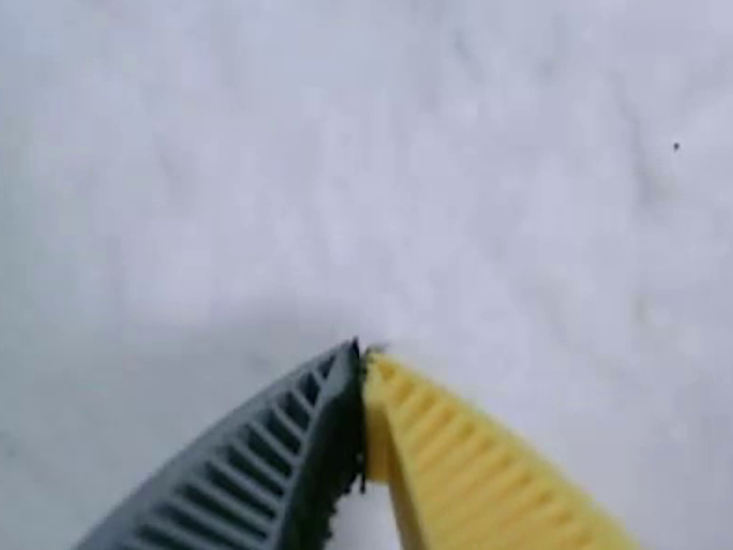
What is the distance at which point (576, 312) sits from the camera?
0.139 metres

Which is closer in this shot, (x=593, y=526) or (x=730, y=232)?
(x=593, y=526)

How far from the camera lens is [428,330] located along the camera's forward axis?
0.142m

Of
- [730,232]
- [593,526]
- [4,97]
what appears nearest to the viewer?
[593,526]

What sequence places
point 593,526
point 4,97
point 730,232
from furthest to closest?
point 4,97
point 730,232
point 593,526

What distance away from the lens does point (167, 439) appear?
0.147 meters

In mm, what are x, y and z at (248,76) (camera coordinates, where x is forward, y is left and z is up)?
(150, 21, 36)

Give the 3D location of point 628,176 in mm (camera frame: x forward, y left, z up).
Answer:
(139, -45, 17)

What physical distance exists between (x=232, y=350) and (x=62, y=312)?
0.103 feet

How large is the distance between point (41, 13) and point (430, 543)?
12.1 centimetres

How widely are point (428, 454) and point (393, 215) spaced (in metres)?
0.051

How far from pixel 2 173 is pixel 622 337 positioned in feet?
0.372

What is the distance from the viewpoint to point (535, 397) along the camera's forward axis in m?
0.139

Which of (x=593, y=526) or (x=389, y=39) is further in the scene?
(x=389, y=39)

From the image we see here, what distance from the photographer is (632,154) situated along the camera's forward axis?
0.140 metres

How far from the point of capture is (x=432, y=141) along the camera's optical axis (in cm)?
14.5

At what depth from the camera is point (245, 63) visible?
5.93 inches

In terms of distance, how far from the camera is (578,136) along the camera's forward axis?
141 mm

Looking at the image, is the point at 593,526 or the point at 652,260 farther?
the point at 652,260

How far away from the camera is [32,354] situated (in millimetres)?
151

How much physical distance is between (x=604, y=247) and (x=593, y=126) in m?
0.021

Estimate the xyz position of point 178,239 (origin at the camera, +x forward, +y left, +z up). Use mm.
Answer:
(149, 33, 6)

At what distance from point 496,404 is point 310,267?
0.130ft
